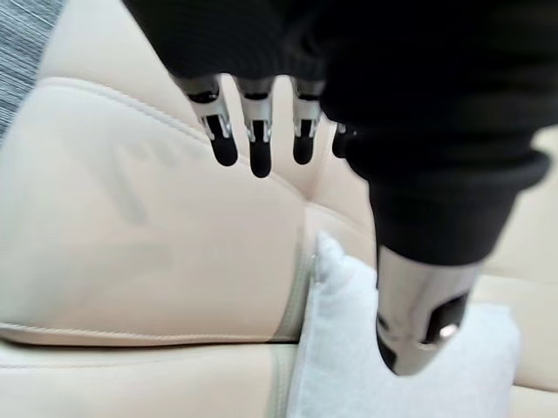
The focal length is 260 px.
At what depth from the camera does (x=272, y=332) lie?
311 mm

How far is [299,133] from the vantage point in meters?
0.167

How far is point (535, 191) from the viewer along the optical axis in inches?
21.45

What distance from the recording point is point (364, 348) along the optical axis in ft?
0.991

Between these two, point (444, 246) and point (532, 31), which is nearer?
point (532, 31)

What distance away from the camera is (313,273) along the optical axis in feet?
1.180

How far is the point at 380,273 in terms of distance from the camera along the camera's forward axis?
0.081 metres

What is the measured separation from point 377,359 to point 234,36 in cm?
32.9

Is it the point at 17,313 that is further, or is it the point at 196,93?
the point at 17,313

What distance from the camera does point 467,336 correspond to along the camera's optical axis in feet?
1.262

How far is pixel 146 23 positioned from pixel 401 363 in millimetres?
122

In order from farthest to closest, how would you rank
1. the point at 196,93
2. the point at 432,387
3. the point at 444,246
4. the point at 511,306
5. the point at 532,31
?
the point at 511,306, the point at 432,387, the point at 196,93, the point at 444,246, the point at 532,31

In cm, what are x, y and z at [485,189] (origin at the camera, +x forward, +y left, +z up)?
(5.6, -4.2, 0.6)

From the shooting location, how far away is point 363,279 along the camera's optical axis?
34.4 centimetres

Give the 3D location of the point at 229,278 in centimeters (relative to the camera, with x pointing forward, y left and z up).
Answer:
(27.3, 5.8, -6.3)

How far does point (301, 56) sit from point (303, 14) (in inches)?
0.47

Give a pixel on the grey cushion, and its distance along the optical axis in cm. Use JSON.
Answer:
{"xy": [349, 367], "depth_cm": 30.0}

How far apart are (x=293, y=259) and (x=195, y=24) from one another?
29.5cm
